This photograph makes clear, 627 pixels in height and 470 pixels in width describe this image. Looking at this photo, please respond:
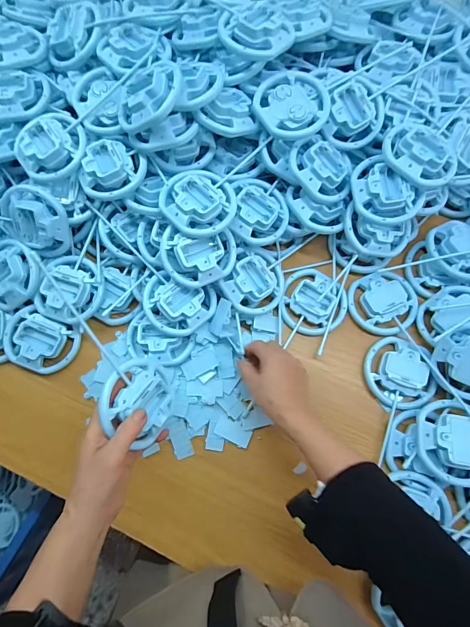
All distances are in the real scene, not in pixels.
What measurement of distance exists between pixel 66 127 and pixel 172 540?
59.6 cm

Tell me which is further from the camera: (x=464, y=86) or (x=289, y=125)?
(x=464, y=86)

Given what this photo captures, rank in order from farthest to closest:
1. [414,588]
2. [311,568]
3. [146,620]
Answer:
1. [311,568]
2. [146,620]
3. [414,588]

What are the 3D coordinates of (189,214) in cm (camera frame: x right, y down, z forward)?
(-6.1, -13.2, 45.7)

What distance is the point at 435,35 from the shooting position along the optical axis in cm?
56.7

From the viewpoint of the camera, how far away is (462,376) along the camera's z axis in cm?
46.3

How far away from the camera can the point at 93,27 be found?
1.700 ft

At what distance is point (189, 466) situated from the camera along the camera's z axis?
490mm

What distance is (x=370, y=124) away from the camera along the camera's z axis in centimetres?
50.7

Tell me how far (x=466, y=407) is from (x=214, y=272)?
381 mm

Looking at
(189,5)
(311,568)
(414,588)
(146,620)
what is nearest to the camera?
(414,588)

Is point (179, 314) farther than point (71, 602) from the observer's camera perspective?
Yes

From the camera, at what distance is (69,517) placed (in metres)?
0.33

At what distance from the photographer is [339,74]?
0.52 metres

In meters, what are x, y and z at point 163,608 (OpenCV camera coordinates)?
(-0.077, 0.318, 0.370)

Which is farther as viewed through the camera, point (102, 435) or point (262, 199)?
point (262, 199)

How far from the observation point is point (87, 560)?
328mm

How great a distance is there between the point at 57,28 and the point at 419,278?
2.237 ft

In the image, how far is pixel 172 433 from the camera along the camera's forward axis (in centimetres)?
49.4

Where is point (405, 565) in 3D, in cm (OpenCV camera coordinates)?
(15.7, 23.2, 31.7)

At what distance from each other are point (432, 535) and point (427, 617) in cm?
6.1

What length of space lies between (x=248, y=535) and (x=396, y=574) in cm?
20.8

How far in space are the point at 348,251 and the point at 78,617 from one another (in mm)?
555
